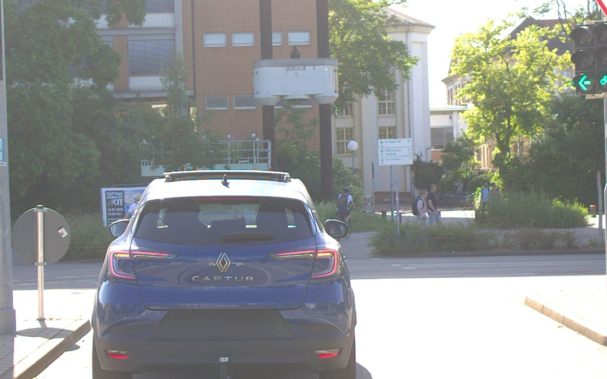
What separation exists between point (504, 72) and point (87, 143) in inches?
1192

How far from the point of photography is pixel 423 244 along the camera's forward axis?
38562mm

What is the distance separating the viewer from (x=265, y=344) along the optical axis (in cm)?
850

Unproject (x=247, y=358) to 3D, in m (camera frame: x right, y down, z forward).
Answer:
(-0.35, 1.05, 8.46)

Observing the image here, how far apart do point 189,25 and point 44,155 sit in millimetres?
28107

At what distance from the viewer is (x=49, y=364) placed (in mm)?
10770

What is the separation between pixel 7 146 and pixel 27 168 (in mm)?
1129

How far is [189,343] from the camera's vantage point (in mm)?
8465

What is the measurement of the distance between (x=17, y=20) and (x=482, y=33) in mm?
33862

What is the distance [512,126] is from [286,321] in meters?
68.4

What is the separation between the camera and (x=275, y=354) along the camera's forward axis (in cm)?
841

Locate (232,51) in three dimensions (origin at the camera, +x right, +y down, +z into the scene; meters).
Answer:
(-4.12, -7.90, 78.21)

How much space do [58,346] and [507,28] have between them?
203 ft

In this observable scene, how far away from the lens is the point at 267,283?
8.46m

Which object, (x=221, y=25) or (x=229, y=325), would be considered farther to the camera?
(x=221, y=25)

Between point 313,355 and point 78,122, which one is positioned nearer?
point 313,355

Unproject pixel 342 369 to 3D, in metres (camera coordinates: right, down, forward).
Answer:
(0.25, 1.13, 8.58)

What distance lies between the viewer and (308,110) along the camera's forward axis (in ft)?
216

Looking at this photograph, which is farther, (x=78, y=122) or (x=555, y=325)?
(x=78, y=122)

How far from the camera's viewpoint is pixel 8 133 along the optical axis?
52071mm

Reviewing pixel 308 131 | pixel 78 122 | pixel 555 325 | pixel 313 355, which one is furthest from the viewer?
pixel 308 131

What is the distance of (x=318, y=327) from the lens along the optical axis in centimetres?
852

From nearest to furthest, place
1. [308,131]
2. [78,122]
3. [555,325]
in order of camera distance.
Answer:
[555,325], [78,122], [308,131]
